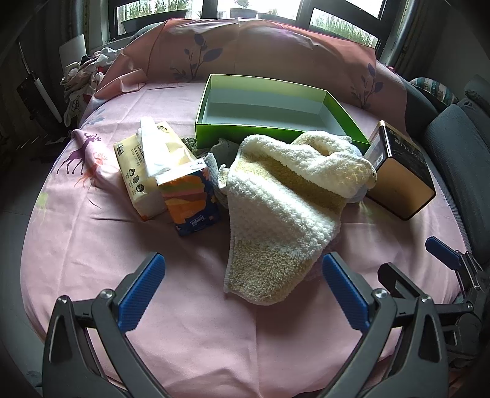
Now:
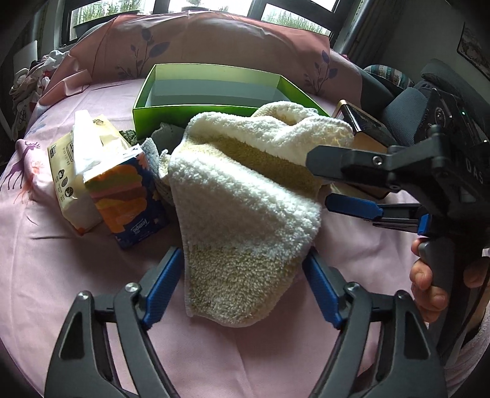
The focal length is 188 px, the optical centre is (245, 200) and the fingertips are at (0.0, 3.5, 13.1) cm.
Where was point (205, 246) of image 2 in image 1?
[247, 242]
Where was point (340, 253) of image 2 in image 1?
[356, 264]
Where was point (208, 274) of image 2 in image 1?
[246, 262]
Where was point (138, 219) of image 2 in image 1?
[197, 215]
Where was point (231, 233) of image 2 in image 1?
[267, 235]
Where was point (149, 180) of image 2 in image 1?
[210, 187]
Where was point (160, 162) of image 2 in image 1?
[219, 174]
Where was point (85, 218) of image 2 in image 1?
[150, 208]
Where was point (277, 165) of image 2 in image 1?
[311, 186]
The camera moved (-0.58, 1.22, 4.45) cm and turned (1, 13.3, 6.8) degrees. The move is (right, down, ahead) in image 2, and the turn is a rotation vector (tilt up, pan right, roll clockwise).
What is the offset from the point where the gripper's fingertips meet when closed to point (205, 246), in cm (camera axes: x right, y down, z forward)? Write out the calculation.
Same point in image 1: (247, 242)
Lens distortion: small
Without the rotation = (247, 242) rotated by (-1, -13.3, -6.8) degrees = (208, 249)
Parallax in x = 208 - 205 = 3 px, too small to triangulate
Depth by eye ≈ 11.5 cm
Right of the camera = (x - centre x) × depth / focal length = (205 - 245) × 11.5 / 188 = -2.4 cm
Down from the camera = (y - centre y) × depth / focal length = (246 - 200) × 11.5 / 188 = 2.8 cm
From the fingertips = (right, down, depth) - fingertips = (-2.4, 2.8, 11.5) - (0.0, 3.5, 13.1) = (-2.4, -0.7, -1.6) cm
Is that point where the fingertips would close? maybe
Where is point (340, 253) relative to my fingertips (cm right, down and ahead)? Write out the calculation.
Same point in image 1: (356, 264)
Lens distortion: too large to triangulate
Depth by eye ≈ 18.4 cm
Right of the camera ≈ 10.6 cm
Down from the camera ≈ 6.0 cm
From the fingertips = (right, down, depth) - fingertips = (10.6, 6.0, 18.4) - (0.0, 3.5, 13.1) = (10.6, 2.5, 5.3) cm
Is that point where the fingertips would close? no
